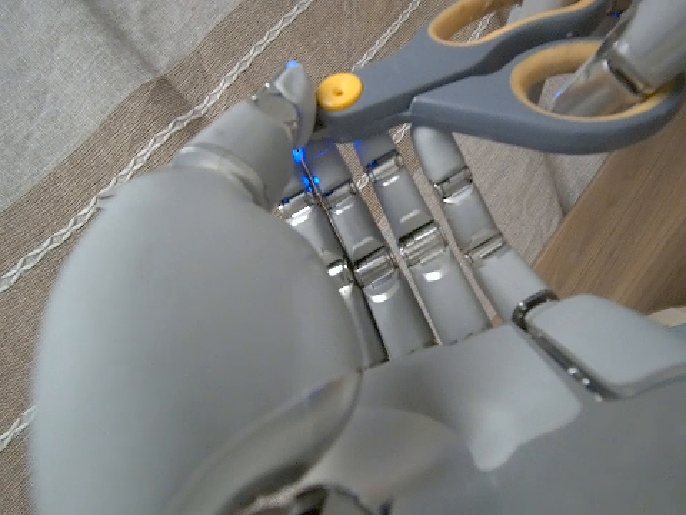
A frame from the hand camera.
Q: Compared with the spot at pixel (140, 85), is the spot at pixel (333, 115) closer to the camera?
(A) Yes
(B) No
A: A
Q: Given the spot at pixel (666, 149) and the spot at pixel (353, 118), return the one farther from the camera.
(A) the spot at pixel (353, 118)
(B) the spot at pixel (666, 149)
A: B
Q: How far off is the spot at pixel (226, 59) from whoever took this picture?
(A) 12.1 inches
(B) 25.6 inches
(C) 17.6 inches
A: C
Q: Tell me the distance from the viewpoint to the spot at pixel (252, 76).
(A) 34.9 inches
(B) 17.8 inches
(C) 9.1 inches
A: B
